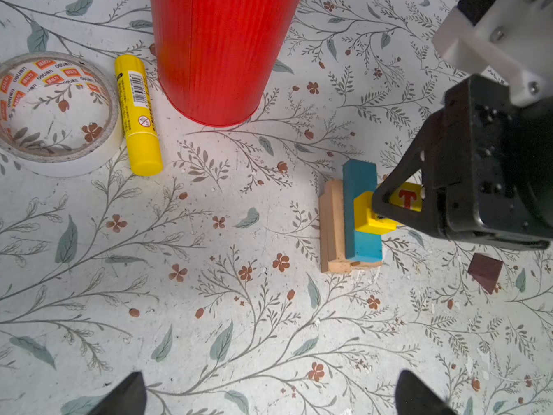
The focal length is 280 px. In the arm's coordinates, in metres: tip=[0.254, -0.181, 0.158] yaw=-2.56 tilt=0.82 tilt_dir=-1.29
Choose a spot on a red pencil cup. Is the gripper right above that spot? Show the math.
Red pencil cup: pixel (221, 24)
Going straight down, the gripper lands at: (214, 351)
Offset right in the picture: about -0.018 m, ignoring height (the point only appears right of the landing spot because of the viewpoint)
Offset up in the picture: about 0.193 m
Picture right, in the arm's axes = (cos(yaw), sin(yaw)) = (cos(-2.56), sin(-2.56)) = (-0.836, -0.549)
Picture up, in the arm's axes = (-sin(yaw), cos(yaw)) = (0.549, -0.836)
Move = offset right * picture right + offset up * picture up = -0.018 * (-0.836, -0.549) + 0.193 * (0.549, -0.836) = (0.121, -0.151) m
Goal = tip + move = (0.254, -0.181) + (0.121, -0.151) = (0.375, -0.332) m
Distance to move = sqrt(0.121^2 + (-0.151)^2) = 0.193 m
Lined up (within 0.02 m)? 0.193 >= 0.02, so no
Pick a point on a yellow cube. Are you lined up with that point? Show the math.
Yellow cube: pixel (370, 224)
Going straight down, the gripper lands at: (214, 351)
Offset right in the picture: about 0.115 m
Offset up in the picture: about 0.092 m
Picture right, in the arm's axes = (cos(yaw), sin(yaw)) = (cos(-2.56), sin(-2.56)) = (-0.836, -0.549)
Picture up, in the arm's axes = (-sin(yaw), cos(yaw)) = (0.549, -0.836)
Move = offset right * picture right + offset up * picture up = 0.115 * (-0.836, -0.549) + 0.092 * (0.549, -0.836) = (-0.046, -0.140) m
Goal = tip + move = (0.254, -0.181) + (-0.046, -0.140) = (0.208, -0.321) m
Distance to move = sqrt((-0.046)^2 + (-0.140)^2) = 0.147 m
Lined up (within 0.02 m)? 0.147 >= 0.02, so no
